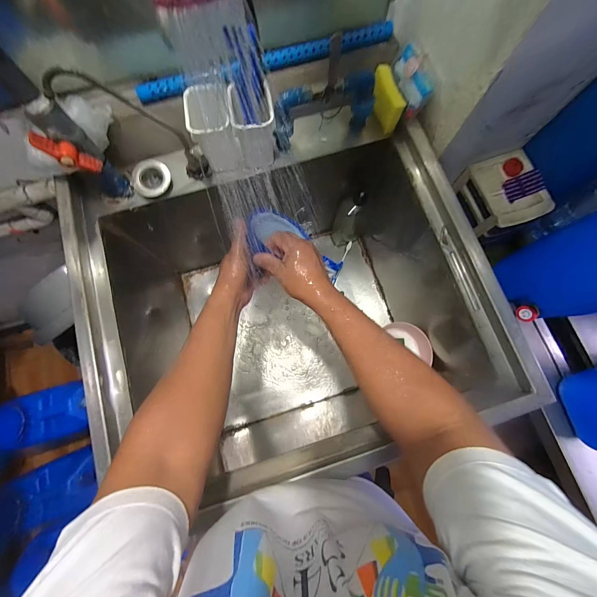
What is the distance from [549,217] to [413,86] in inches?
19.89

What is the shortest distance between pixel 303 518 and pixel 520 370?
417 mm

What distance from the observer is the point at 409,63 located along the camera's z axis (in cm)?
52.0

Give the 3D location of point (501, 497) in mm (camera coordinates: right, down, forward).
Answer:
(155, 152, 211)

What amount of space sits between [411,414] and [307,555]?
17.4 centimetres

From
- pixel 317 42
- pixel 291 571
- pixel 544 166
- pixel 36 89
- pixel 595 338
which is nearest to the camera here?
pixel 291 571

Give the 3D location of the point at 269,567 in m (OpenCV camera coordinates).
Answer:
(-0.025, 0.232, 0.239)

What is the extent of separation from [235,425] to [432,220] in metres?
0.764

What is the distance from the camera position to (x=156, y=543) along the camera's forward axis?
21.6cm

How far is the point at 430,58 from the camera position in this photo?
50.5cm

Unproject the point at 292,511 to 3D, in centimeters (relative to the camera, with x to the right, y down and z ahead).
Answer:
(-0.8, 25.6, 33.4)

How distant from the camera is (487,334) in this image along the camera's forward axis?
0.498 metres

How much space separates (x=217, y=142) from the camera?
499 millimetres

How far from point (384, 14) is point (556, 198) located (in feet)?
1.852

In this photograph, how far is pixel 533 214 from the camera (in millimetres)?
622

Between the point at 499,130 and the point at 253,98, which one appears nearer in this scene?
the point at 253,98

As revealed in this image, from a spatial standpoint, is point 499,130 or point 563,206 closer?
point 499,130

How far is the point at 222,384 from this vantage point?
1.182 ft

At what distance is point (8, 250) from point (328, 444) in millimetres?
1207

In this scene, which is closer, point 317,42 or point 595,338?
point 317,42

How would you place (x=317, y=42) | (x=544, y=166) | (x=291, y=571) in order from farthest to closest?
(x=544, y=166), (x=317, y=42), (x=291, y=571)

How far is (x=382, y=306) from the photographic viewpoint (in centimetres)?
91.3

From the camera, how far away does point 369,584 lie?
208 mm
